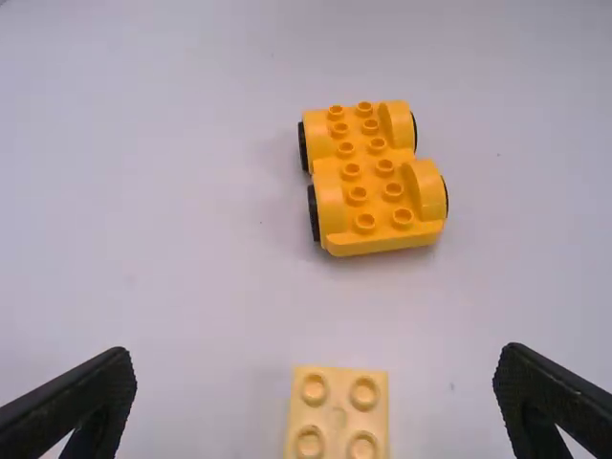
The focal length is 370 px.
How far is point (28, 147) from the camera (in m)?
0.242
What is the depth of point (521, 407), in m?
0.084
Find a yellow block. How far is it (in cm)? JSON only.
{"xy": [338, 415], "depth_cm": 11.8}
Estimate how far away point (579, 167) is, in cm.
20.4
